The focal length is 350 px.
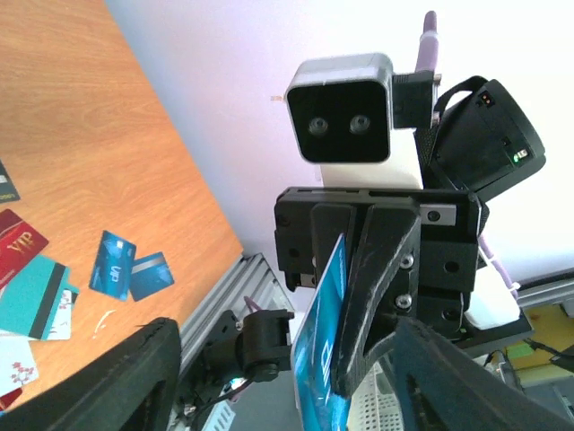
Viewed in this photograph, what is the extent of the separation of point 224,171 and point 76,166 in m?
0.326

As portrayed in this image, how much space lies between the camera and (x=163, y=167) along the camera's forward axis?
2.066 feet

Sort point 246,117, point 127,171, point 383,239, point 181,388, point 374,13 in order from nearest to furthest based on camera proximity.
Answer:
1. point 383,239
2. point 181,388
3. point 127,171
4. point 374,13
5. point 246,117

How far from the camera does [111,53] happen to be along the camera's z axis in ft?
2.041

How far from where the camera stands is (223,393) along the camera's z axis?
534 millimetres

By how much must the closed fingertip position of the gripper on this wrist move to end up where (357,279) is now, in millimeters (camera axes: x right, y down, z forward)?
(27, -9, 35)

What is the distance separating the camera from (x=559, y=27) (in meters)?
0.526

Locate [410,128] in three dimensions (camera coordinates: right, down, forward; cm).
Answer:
(5.5, -3.6, 15.2)

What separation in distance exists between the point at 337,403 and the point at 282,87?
25.02 inches

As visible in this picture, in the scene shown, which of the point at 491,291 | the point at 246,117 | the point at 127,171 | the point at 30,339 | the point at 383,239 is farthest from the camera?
the point at 246,117

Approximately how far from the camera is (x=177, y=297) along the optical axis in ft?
1.760

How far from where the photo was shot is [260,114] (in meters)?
0.697

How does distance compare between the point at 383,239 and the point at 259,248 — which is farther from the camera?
the point at 259,248

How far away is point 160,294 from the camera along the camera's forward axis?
1.667ft

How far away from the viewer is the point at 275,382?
67.0 cm

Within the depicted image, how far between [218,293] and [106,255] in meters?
0.225

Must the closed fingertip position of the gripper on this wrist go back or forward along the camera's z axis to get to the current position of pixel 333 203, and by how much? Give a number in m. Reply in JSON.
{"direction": "forward", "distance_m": 0.072}

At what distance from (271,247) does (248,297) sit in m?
0.145

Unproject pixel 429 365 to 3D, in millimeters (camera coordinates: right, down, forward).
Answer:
(32, 33, 76)

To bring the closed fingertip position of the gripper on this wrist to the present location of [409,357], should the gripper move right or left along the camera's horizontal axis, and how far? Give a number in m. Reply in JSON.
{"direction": "right", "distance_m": 0.031}

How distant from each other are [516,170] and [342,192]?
0.120m

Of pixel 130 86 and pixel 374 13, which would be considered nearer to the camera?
pixel 374 13

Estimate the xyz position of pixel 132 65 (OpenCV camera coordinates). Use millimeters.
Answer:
(-289, -279, 663)

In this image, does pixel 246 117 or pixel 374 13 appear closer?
pixel 374 13

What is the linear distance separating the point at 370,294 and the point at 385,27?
1.977ft

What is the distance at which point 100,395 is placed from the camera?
6.1 centimetres

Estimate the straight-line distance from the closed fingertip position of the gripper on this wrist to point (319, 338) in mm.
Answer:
10
